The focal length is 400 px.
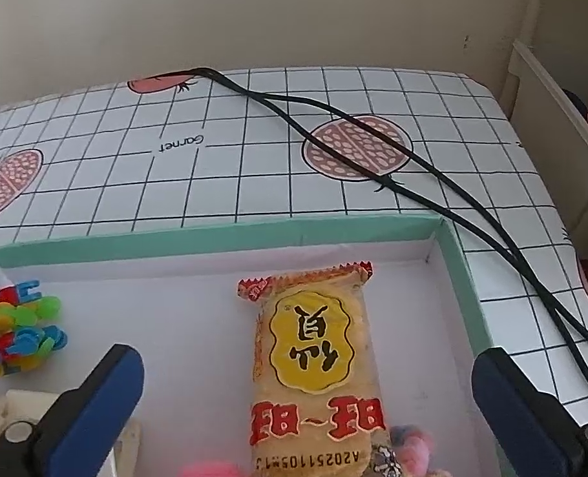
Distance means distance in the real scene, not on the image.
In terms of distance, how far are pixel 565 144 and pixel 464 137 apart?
11.6 centimetres

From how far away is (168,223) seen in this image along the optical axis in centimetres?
21.1

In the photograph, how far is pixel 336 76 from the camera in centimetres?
29.3

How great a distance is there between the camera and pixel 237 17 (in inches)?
13.52

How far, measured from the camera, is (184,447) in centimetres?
13.7

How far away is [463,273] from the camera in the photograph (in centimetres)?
15.1

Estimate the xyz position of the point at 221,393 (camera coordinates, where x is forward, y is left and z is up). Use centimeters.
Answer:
(15.1, 3.0, -6.3)

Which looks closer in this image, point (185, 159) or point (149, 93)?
point (185, 159)

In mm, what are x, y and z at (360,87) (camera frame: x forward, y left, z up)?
(282, -50, 114)

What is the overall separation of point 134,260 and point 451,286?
14.3 centimetres

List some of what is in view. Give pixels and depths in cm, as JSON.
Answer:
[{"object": "teal cardboard box", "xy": [466, 286], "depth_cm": 14.9}, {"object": "counter", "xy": [233, 164], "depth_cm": 23.6}]

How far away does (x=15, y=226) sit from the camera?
0.214 meters

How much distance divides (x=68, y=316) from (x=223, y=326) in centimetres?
8.0

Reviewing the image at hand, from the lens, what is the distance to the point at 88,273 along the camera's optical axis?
0.584ft

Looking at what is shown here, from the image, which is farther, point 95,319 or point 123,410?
point 95,319

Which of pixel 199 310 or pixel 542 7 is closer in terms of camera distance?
pixel 199 310

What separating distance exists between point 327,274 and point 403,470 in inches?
3.23

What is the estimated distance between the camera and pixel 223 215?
21.2 cm
